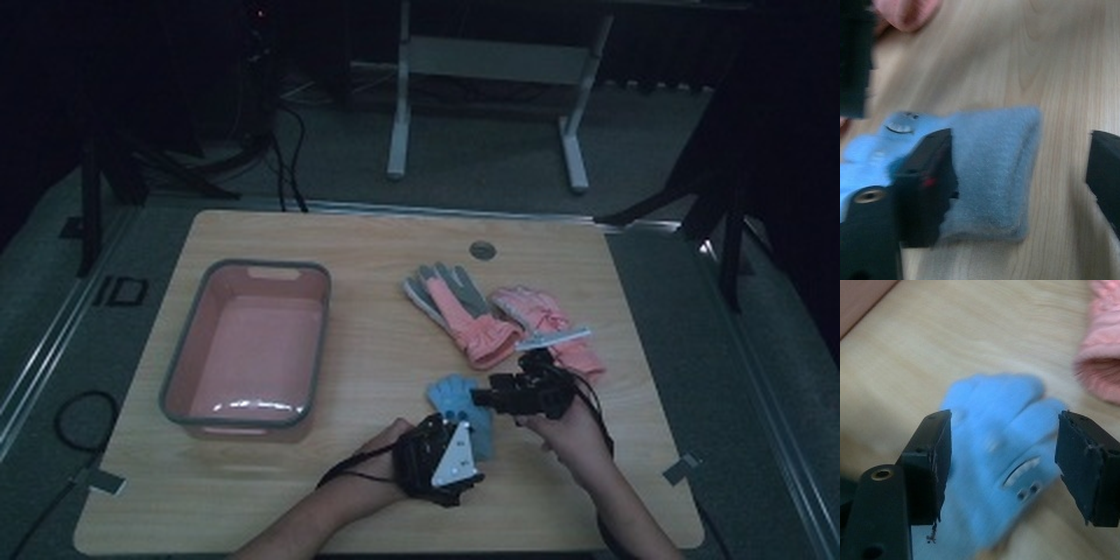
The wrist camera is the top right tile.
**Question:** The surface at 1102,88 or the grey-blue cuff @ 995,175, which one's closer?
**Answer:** The grey-blue cuff @ 995,175.

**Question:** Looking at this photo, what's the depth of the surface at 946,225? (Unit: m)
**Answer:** 0.119 metres.

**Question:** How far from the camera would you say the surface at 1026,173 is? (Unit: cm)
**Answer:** 12.0 centimetres.

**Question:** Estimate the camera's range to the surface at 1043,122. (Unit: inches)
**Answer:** 5.5 inches.

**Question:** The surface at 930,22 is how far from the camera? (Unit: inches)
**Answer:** 9.3 inches.

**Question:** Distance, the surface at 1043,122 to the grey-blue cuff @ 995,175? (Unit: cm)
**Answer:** 4.5 centimetres.

